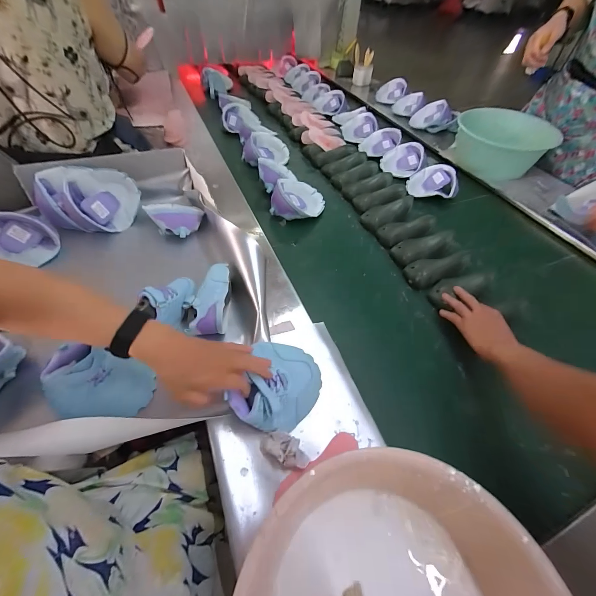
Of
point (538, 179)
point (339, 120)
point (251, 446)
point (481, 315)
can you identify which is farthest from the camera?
point (339, 120)

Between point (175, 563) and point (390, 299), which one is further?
point (390, 299)

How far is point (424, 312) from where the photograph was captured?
2.131 ft

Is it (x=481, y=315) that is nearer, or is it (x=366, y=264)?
(x=481, y=315)

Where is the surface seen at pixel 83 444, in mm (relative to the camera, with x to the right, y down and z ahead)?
(-283, 192, 375)

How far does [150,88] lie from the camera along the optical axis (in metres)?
1.41

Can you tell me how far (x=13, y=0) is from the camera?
0.54 m

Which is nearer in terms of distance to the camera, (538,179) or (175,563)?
(175,563)

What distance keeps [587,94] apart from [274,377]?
128.3 cm

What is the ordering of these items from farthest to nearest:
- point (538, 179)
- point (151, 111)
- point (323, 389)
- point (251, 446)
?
point (151, 111) → point (538, 179) → point (323, 389) → point (251, 446)

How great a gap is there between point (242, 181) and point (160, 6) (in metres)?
1.08

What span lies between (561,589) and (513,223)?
0.89 meters

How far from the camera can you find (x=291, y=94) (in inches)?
54.09

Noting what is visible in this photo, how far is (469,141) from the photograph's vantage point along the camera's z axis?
0.99m

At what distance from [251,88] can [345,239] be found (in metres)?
1.22

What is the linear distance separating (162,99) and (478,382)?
1.76m

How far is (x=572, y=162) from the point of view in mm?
975

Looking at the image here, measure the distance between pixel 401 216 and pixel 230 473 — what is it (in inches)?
28.84

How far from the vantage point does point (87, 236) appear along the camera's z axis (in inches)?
27.77

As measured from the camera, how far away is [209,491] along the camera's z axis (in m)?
0.45

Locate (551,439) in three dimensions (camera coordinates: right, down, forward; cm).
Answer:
(44.0, 24.6, 49.4)

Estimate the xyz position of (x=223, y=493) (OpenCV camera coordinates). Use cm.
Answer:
(-10.3, 27.2, 39.7)

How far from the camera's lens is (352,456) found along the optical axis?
33.0 centimetres
